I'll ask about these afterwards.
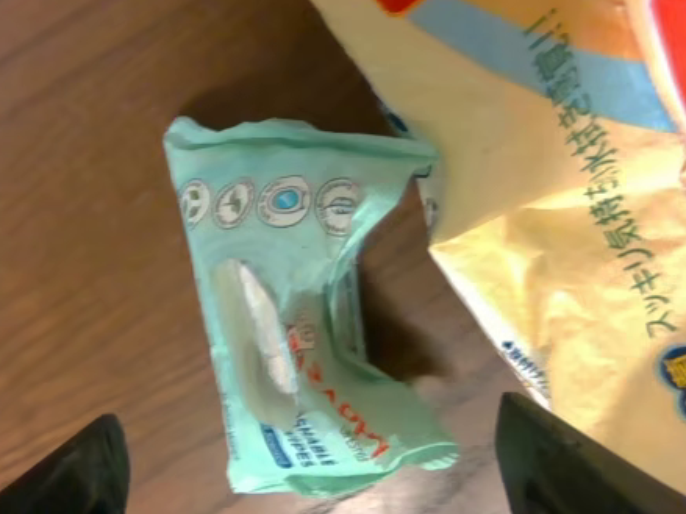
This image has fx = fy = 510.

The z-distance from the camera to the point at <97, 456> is eight centimetres.
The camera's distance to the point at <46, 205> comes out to seventeen centimetres.
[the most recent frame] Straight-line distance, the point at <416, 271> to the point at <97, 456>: eleven centimetres.
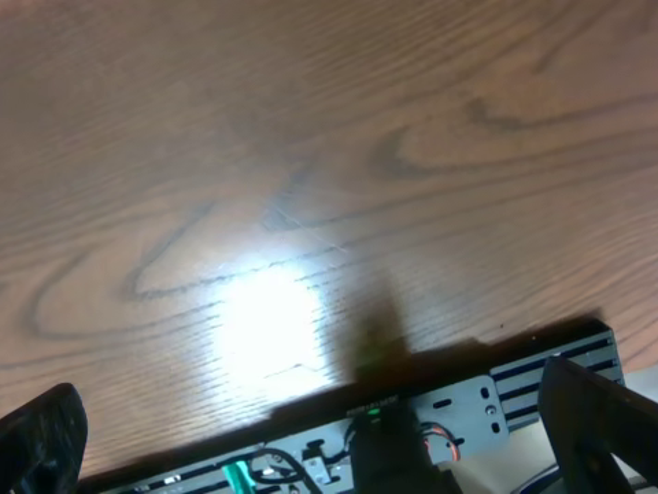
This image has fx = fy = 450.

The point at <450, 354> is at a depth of thirty-nine centimetres.
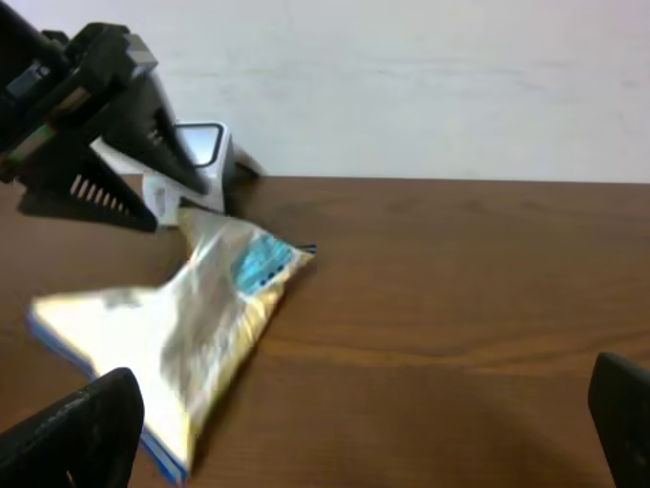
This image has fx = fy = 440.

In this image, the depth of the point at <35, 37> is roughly twenty-three centimetres.
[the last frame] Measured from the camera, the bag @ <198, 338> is thirty-three centimetres away.
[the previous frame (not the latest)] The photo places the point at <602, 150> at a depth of thirty-five centimetres.
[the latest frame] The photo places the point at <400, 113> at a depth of fifty-six centimetres.
